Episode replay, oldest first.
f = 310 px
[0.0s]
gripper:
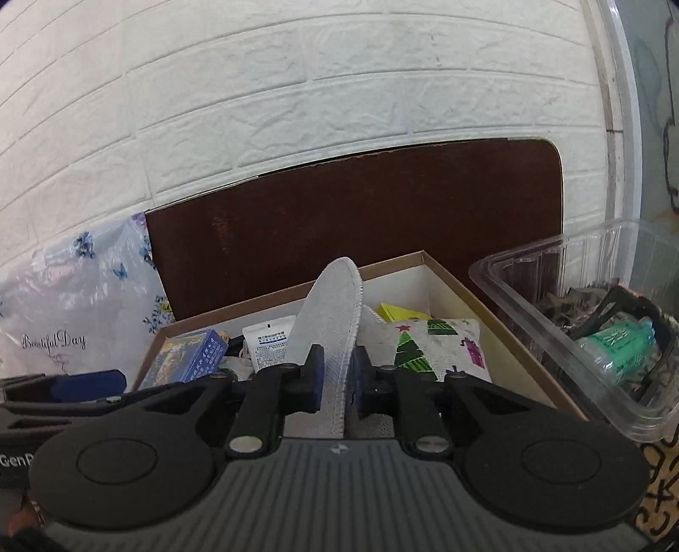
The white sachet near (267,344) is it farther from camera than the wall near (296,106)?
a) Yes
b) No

b

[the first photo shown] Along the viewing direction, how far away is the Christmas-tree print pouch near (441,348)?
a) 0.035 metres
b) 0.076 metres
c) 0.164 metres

c

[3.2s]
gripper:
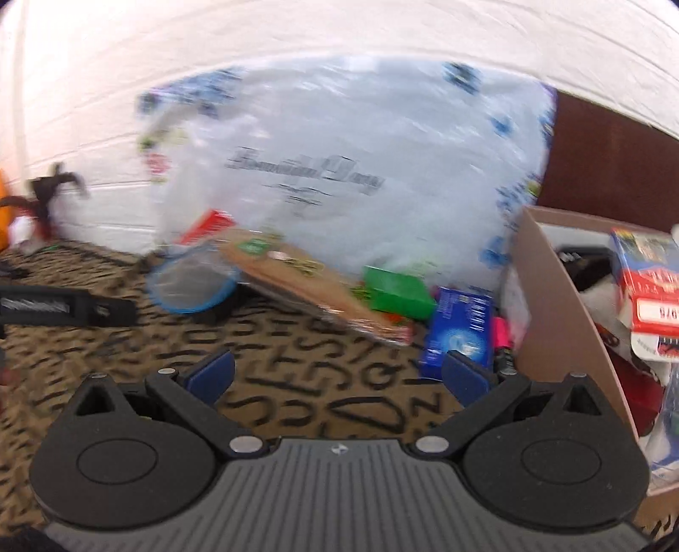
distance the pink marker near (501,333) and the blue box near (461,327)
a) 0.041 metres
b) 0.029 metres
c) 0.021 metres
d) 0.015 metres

a

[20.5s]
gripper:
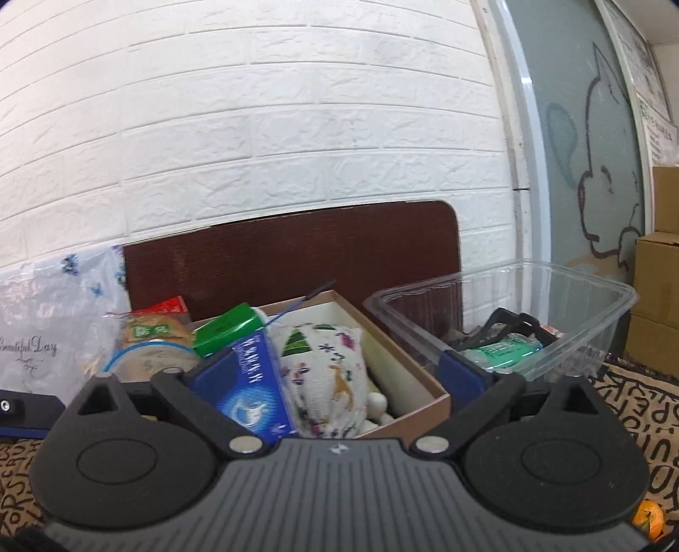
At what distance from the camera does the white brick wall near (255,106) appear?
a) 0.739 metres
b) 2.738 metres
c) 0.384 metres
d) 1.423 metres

c

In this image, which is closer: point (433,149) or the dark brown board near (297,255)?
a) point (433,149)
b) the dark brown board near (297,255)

b

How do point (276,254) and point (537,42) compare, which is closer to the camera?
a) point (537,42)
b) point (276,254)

b

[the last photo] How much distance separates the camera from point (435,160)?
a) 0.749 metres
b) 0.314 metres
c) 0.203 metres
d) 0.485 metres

d

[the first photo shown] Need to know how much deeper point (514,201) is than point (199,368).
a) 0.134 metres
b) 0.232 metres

a

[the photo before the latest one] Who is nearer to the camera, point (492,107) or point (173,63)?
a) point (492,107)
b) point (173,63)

a

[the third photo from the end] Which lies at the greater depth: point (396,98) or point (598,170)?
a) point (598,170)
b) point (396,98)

a

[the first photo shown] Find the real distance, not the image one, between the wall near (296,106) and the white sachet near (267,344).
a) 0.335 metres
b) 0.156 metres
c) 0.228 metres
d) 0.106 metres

c

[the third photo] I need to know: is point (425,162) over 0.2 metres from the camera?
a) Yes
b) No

a

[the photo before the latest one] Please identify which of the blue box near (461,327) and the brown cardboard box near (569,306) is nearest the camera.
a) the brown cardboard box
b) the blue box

a

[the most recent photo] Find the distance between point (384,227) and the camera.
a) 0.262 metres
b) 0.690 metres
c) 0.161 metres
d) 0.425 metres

d

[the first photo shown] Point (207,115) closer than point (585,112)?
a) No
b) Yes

b

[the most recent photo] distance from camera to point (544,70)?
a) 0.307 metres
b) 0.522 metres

b

